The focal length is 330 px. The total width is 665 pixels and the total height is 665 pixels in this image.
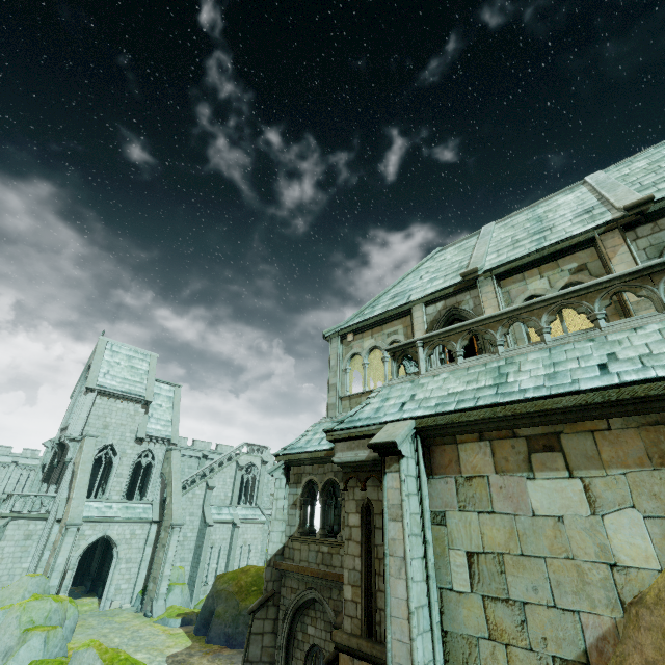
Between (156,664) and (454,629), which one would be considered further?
(156,664)

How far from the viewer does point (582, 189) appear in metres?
13.8

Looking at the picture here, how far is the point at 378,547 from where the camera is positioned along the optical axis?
726 cm

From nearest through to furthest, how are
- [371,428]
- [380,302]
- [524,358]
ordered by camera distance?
[524,358] → [371,428] → [380,302]

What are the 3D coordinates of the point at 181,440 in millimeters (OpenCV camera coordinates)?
(-17960, 12776, 39500)

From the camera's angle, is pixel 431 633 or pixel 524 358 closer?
pixel 431 633

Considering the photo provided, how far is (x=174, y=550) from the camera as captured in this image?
2542 cm

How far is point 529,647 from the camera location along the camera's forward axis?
16.6 feet

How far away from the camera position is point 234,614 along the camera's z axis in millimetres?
19906

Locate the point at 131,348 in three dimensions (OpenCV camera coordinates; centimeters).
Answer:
(-2043, 164, 3378)

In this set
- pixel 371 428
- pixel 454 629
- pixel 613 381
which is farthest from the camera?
pixel 371 428

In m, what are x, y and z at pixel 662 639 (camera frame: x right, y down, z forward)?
(3.06, 2.85, 3.08)

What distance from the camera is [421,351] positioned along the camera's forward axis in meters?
9.35

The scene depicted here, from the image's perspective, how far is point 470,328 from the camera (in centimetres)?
868

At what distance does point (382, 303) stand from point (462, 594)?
11717mm

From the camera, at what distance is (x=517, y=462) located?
6043 millimetres

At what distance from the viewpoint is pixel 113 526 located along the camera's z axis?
26.5 meters

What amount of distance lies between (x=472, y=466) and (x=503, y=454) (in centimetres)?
64

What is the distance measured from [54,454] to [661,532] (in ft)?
135

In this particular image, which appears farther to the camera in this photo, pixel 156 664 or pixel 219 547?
pixel 219 547

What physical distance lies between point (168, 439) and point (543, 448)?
1313 inches

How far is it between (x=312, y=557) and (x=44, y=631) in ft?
49.7

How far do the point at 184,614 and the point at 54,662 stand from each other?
10142 mm
